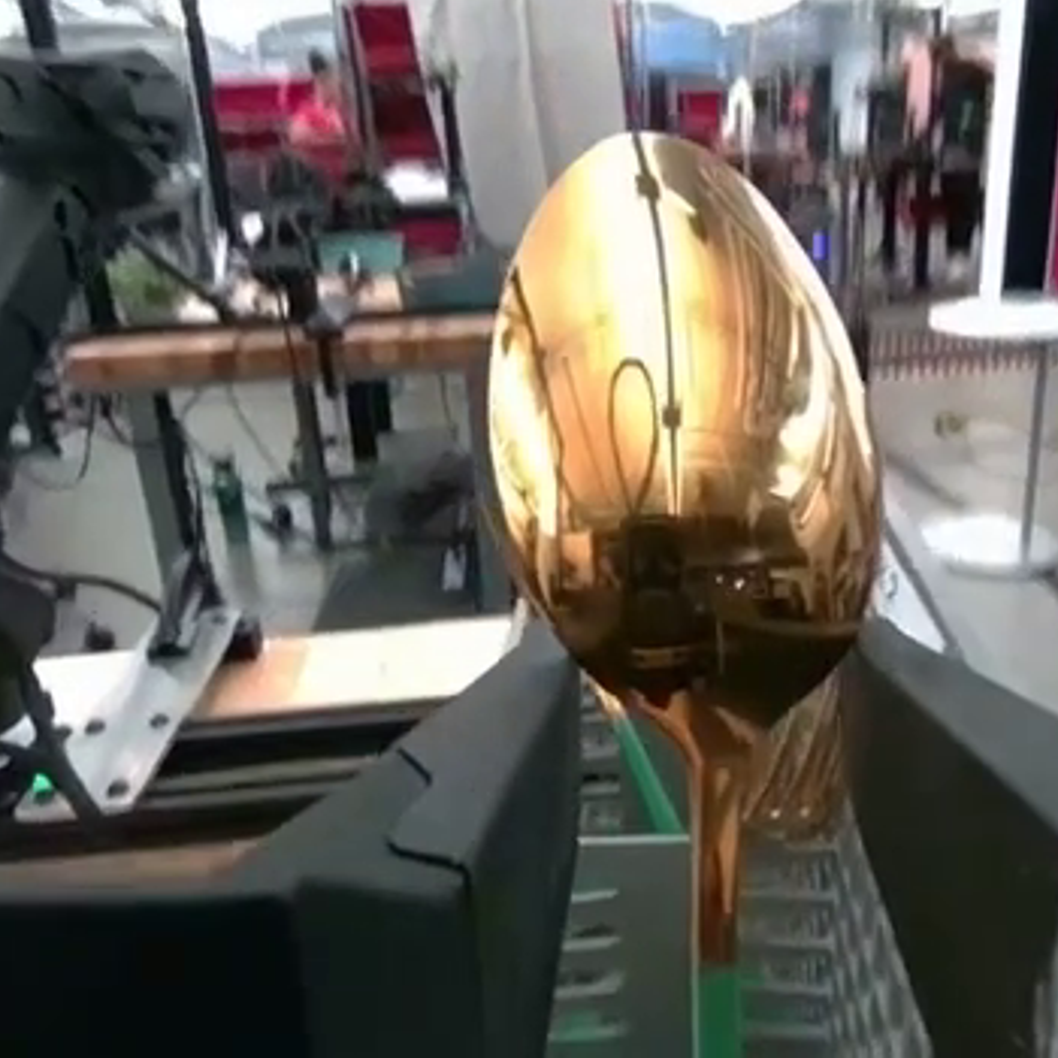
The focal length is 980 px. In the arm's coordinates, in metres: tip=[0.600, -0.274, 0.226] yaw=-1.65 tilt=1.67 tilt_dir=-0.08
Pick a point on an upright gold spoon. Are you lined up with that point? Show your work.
Upright gold spoon: at (681, 451)
Going straight down, the gripper lands: below the image
Gap right in the image ~ -0.004 m
Gap up in the image ~ -0.010 m (measured parallel to the ground, though from here the point appears above the landing spot)
Image right, in the arm's axes = (cos(yaw), sin(yaw)) = (cos(-1.65), sin(-1.65)) = (-0.079, -0.997)
Image up, in the arm's axes = (-sin(yaw), cos(yaw)) = (0.997, -0.079)
Move = gap right * image right + gap up * image up = -0.004 * (-0.079, -0.997) + (-0.010) * (0.997, -0.079) = (-0.010, 0.005) m
Target = tip + move = (0.600, -0.274) + (-0.010, 0.005) = (0.590, -0.269) m
Length of the move = sqrt((-0.010)**2 + 0.005**2) = 0.011 m
Lined up (within 0.02 m)? 0.011 < 0.02, so yes
